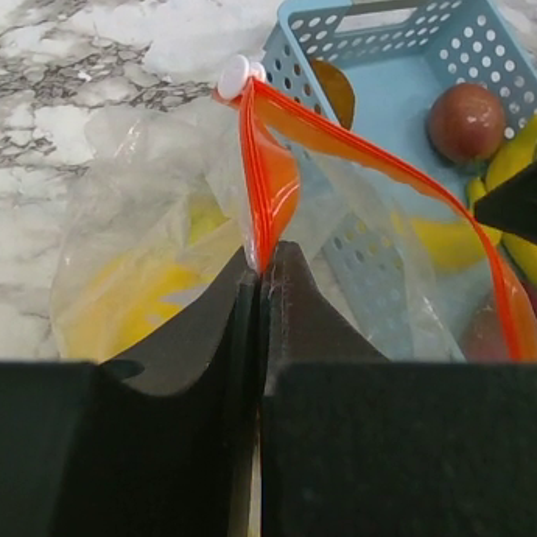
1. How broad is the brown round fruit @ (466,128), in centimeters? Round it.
That'd be about 6 centimeters.
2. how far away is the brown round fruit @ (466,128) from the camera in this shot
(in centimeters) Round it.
About 46 centimeters from the camera.
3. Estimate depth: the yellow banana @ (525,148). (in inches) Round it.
I'd estimate 18 inches.
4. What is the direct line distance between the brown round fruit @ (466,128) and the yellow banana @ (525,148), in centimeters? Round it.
~5 centimeters
